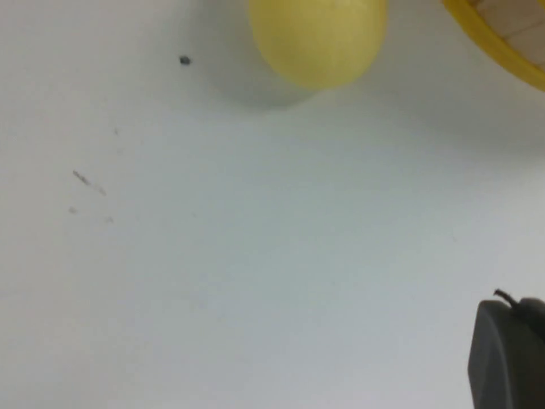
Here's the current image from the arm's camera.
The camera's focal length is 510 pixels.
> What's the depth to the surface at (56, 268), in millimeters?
about 216 mm
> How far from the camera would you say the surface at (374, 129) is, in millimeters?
about 222 mm
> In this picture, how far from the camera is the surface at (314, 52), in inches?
about 7.2 in
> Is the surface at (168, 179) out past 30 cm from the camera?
nope
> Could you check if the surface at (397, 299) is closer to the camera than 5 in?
nope
